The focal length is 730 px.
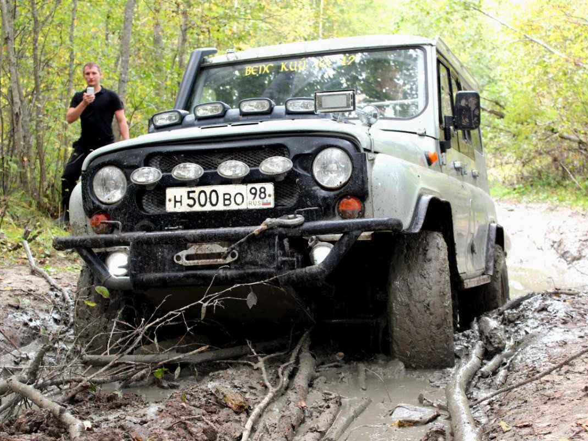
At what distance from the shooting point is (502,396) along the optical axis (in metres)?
3.22

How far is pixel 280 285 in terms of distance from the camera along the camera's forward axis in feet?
11.1

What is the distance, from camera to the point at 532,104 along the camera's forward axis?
21.2 meters

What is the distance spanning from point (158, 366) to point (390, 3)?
5091 cm

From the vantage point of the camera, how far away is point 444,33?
2957 centimetres

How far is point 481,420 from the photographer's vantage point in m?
2.95

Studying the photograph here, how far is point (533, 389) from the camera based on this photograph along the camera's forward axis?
308 cm

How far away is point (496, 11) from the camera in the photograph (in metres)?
23.1

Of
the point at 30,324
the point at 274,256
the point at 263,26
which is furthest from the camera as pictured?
the point at 263,26

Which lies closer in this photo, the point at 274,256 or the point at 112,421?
the point at 112,421

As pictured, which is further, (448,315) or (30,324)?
(30,324)

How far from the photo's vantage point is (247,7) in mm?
12166

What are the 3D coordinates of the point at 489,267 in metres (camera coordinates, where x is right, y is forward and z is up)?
(1.47, 5.46, -0.36)

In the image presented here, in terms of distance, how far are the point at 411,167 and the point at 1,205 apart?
5.61m

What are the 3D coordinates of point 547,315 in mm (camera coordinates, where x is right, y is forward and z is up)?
(1858, 5293, -697)

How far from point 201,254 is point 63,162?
295 inches

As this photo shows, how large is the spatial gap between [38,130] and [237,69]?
5303mm

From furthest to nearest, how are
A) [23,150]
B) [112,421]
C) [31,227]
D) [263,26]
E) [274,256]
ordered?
[263,26] > [23,150] > [31,227] > [274,256] > [112,421]

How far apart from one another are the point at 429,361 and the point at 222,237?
1.22 meters

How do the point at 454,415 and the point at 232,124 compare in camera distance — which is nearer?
the point at 454,415

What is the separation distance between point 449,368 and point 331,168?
1.21 meters

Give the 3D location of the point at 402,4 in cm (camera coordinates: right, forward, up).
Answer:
(328, 2203, 656)

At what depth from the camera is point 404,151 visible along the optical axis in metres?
3.88
